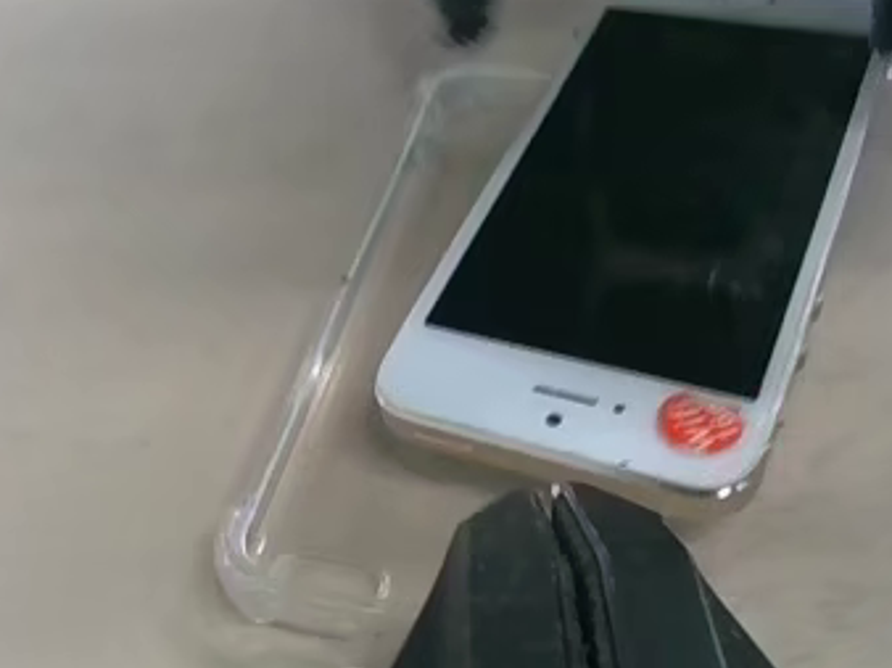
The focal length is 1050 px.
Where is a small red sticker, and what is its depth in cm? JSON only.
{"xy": [700, 429], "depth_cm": 13.8}
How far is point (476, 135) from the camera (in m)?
0.194
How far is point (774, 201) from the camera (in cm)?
16.3
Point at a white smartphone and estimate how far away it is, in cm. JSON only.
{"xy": [608, 326], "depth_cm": 15.0}
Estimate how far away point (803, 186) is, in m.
0.164
